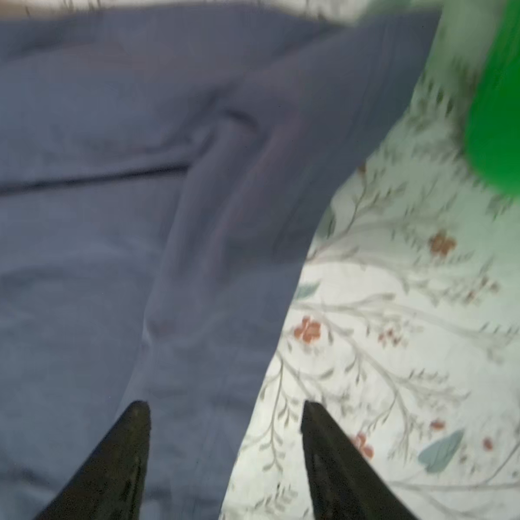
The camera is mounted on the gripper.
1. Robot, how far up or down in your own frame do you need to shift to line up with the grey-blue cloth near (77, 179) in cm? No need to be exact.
5 cm up
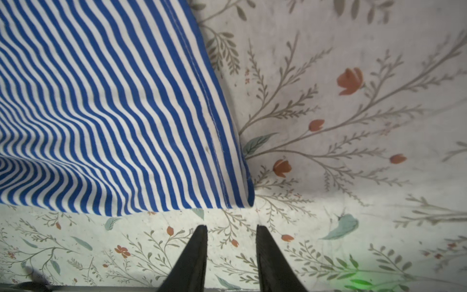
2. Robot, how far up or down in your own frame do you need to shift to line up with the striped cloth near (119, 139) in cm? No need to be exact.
4 cm up
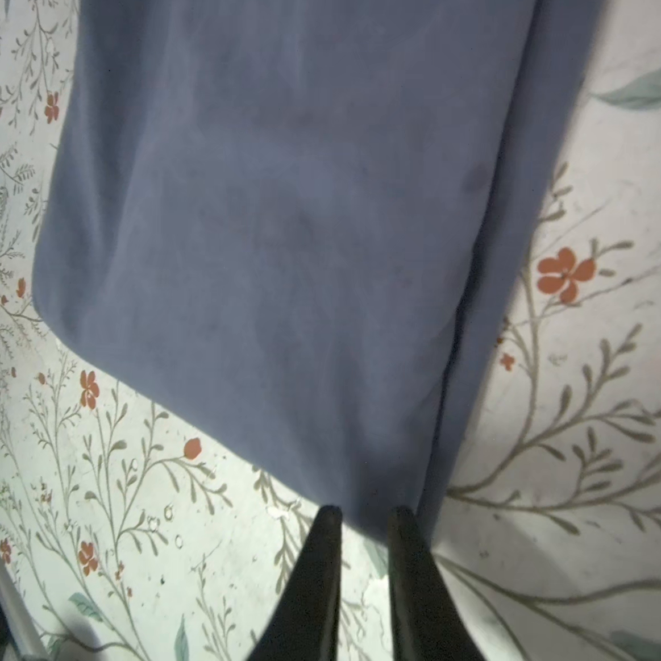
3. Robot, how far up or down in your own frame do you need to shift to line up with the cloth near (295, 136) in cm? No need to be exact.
8 cm up
